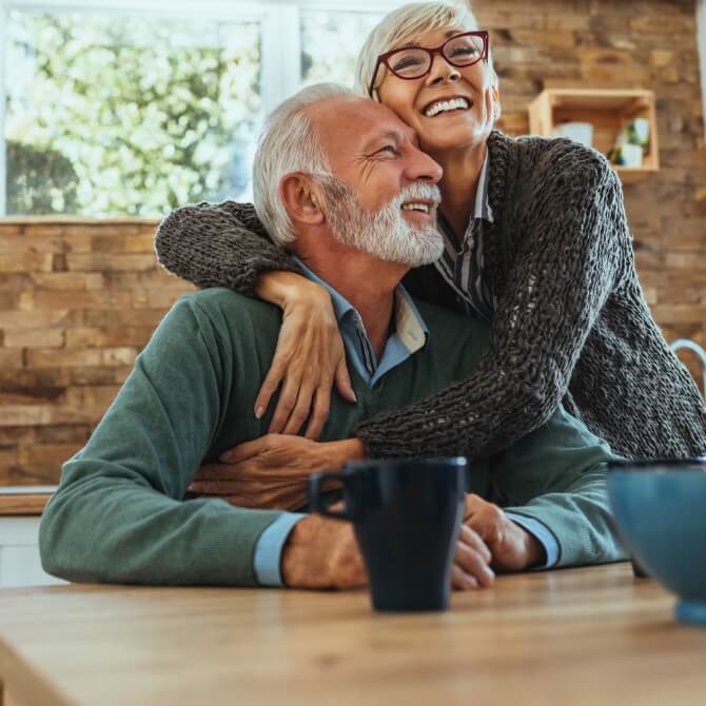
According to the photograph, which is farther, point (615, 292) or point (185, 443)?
point (615, 292)

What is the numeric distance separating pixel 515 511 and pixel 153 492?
395 millimetres

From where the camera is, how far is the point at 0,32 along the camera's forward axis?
3662 millimetres

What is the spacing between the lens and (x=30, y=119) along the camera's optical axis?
3.68 m

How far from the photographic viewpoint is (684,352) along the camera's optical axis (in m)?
3.83

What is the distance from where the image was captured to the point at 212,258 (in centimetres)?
152

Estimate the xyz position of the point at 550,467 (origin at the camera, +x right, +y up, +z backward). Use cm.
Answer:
(27, -16, -146)

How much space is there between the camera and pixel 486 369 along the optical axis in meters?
1.40

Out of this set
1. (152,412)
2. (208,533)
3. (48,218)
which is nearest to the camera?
(208,533)

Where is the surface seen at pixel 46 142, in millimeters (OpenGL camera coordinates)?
(-1071, 736, -3688)

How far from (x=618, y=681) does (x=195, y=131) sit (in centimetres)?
349

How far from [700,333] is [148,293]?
2.00m

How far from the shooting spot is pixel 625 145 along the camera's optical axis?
3.76 metres

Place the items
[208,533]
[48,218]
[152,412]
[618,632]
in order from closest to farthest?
[618,632] → [208,533] → [152,412] → [48,218]

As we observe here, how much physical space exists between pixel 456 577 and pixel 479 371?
21.6 inches

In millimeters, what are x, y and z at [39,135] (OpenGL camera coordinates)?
(-1095, 760, -3682)

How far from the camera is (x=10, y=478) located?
347 cm

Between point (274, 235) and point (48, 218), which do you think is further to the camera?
point (48, 218)

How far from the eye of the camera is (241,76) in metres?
3.83

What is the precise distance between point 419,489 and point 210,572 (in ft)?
1.07

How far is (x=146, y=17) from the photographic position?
12.4ft

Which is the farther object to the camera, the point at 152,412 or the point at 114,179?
the point at 114,179

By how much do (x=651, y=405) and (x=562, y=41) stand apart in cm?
262
